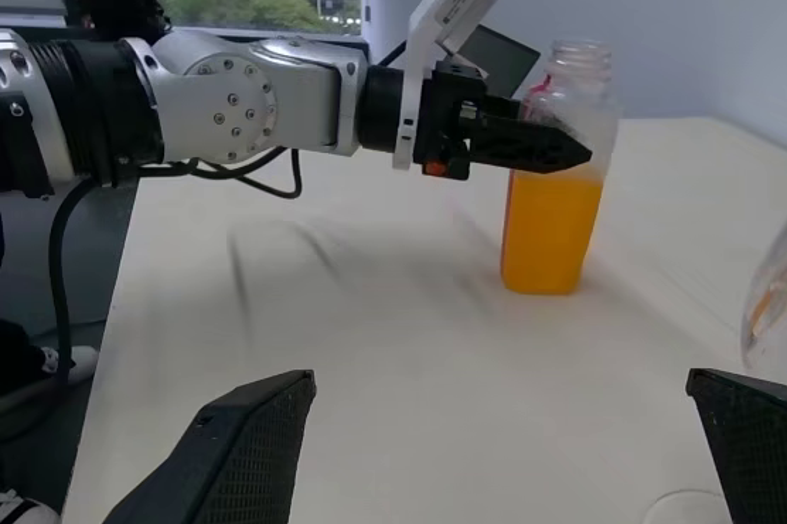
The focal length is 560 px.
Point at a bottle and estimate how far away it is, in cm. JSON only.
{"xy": [552, 207], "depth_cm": 35.2}
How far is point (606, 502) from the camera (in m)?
0.255
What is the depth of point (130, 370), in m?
0.307
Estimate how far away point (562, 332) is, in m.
0.363
